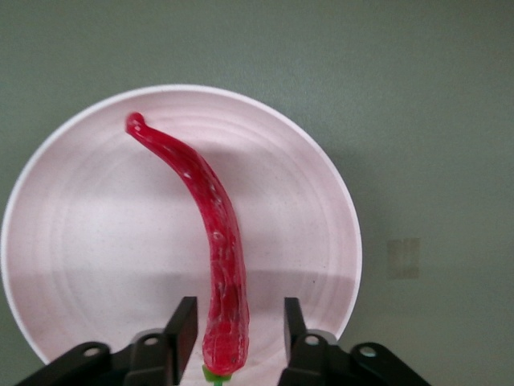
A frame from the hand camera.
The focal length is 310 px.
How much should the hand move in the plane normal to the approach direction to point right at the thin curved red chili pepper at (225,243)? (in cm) Move 0.8 cm left and 3.6 cm up.
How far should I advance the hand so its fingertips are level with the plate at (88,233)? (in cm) Roughly 2.4 cm.
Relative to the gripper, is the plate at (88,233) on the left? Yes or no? Yes.
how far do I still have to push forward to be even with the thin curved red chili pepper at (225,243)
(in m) I'd say 0.008 m.
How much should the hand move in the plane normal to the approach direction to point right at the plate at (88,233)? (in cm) You'd move 9.2 cm left and 3.8 cm up.
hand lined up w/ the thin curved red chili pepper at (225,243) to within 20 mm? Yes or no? No.
